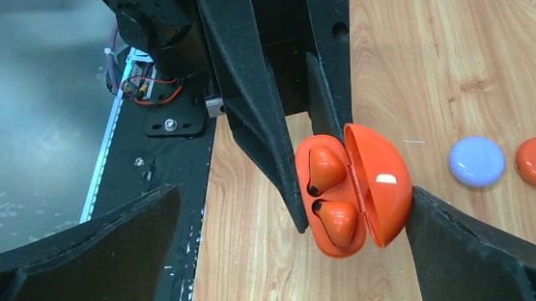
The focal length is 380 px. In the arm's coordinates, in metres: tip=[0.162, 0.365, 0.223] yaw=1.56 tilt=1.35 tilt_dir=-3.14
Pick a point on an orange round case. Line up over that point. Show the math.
Orange round case: at (354, 182)
Spot straight below the gripper: (293, 205)
Gap right in the picture ~ 0.025 m
Gap up in the picture ~ 0.000 m
Picture right, in the arm's axes = (cos(yaw), sin(yaw)) = (cos(1.56), sin(1.56)) = (0.011, 1.000)
Picture up, in the arm's axes = (-sin(yaw), cos(yaw)) = (-1.000, 0.011)
Move = gap right * picture right + gap up * picture up = 0.025 * (0.011, 1.000) + 0.000 * (-1.000, 0.011) = (0.000, 0.025) m
Target = tip + move = (0.162, 0.365) + (0.000, 0.025) = (0.162, 0.390) m
Length of the move = sqrt(0.000**2 + 0.025**2) = 0.025 m
Lined up before the move (within 0.02 m)? 0.025 >= 0.02, so no
